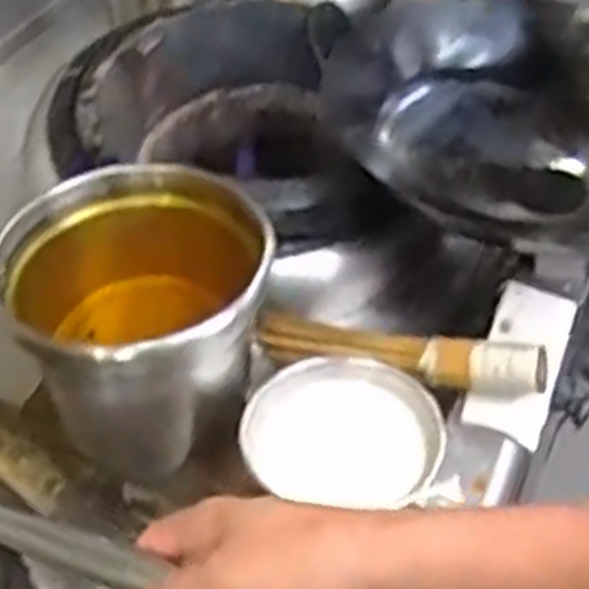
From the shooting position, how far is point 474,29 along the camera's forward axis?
113.6 cm

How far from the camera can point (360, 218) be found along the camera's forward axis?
41.36 inches

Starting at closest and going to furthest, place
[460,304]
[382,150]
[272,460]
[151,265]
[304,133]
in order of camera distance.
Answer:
[272,460] < [151,265] < [382,150] < [460,304] < [304,133]

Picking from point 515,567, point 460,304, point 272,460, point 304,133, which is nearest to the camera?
point 515,567

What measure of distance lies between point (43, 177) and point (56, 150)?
8.9 cm

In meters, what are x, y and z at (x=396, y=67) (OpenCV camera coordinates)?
(0.115, -0.258, 1.082)

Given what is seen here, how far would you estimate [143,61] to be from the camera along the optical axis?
46.58 inches

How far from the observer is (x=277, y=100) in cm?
133.7

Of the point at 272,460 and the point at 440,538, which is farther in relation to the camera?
the point at 272,460

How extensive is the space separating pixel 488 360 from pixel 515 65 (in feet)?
1.389

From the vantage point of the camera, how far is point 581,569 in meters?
0.429

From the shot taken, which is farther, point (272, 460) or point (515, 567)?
point (272, 460)

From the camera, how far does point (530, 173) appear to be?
110.6 cm

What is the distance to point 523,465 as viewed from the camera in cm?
88.9

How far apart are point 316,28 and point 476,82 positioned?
0.707 feet

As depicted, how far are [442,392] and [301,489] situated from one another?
0.180 meters

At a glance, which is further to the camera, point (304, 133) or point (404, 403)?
point (304, 133)

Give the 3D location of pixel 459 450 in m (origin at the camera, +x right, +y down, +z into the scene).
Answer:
(0.151, 0.142, 0.897)

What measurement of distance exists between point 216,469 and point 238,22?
655mm

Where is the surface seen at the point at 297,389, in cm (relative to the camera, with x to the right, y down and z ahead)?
(0.3, 8.2, 85.3)

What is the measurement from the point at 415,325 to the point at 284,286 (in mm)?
163

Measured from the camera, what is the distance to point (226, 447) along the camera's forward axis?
2.961ft

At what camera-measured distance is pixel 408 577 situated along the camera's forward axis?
442mm
